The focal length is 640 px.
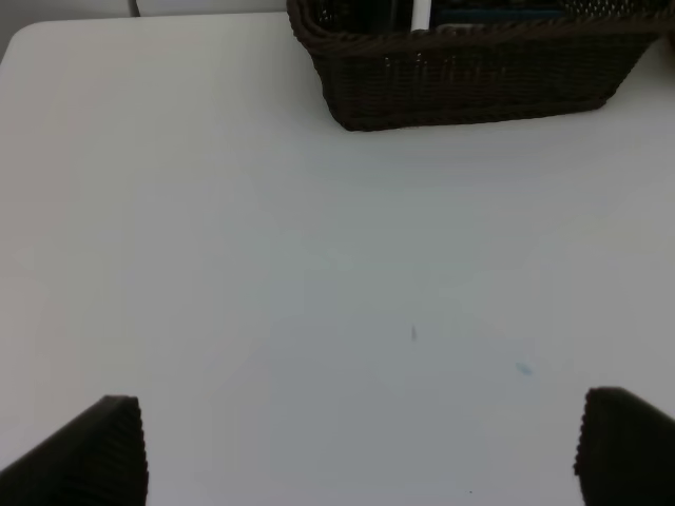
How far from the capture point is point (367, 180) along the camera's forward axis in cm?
49.7

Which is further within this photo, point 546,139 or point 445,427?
point 546,139

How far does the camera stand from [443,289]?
44.0 cm

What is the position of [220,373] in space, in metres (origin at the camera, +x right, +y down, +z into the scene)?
(-0.073, 0.078, 0.406)

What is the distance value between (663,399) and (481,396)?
0.110 meters

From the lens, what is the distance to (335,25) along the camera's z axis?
56.3cm

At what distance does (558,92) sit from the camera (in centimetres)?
50.9

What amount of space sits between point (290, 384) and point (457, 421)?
104 mm

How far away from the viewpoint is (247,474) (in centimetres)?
36.9

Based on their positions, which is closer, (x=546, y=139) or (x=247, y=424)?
(x=247, y=424)

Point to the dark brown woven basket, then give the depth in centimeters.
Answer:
(475, 78), 48.5 centimeters

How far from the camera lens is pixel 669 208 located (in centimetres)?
47.8

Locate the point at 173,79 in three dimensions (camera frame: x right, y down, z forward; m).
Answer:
(-0.143, -0.150, 0.566)

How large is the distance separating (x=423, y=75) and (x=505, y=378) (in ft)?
0.743

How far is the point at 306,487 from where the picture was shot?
365 mm

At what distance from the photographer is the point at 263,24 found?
2.002ft

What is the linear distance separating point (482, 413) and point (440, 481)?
0.162 feet

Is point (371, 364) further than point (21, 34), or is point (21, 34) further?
point (21, 34)
